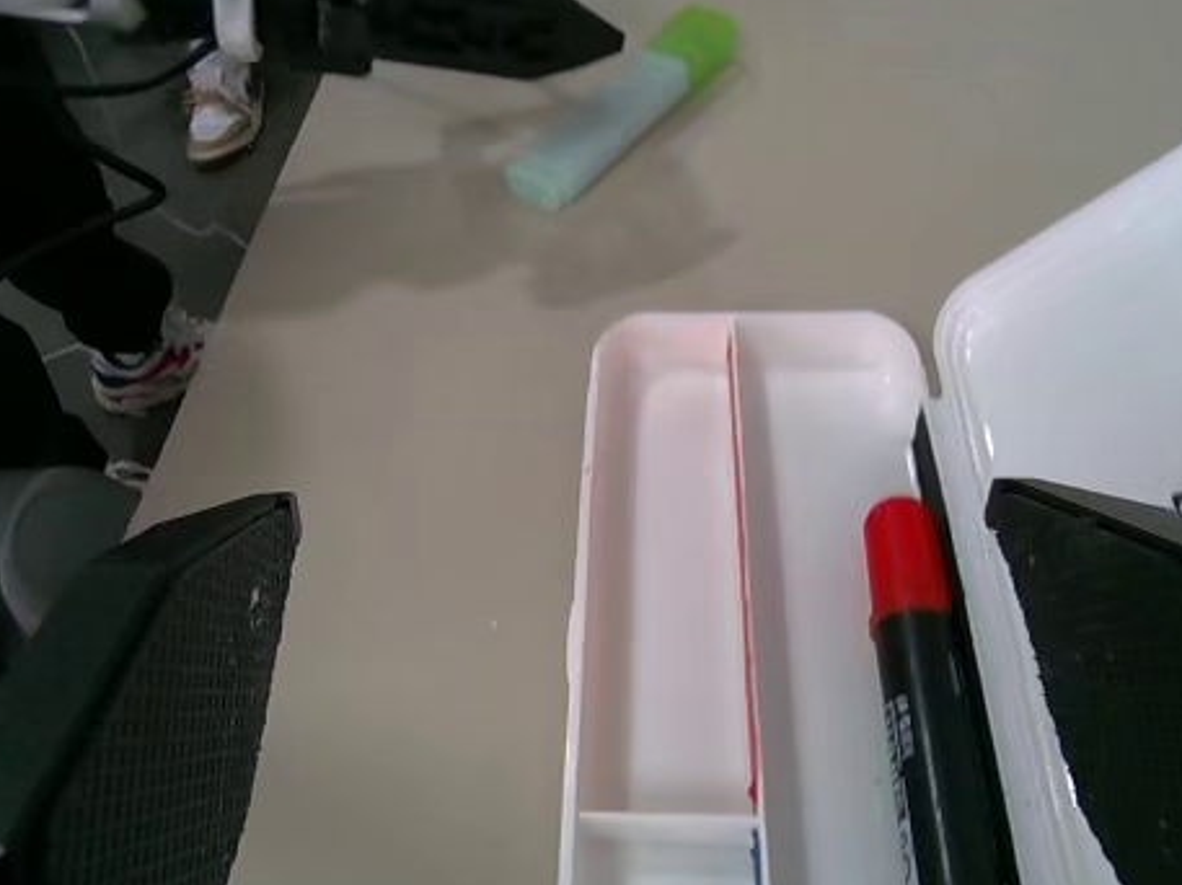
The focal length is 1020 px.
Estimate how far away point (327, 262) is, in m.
0.332
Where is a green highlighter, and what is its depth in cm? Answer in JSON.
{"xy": [691, 47], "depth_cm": 36.8}
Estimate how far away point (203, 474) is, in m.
0.287
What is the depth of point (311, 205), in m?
0.350
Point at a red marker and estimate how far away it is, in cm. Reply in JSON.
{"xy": [945, 821], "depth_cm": 19.2}
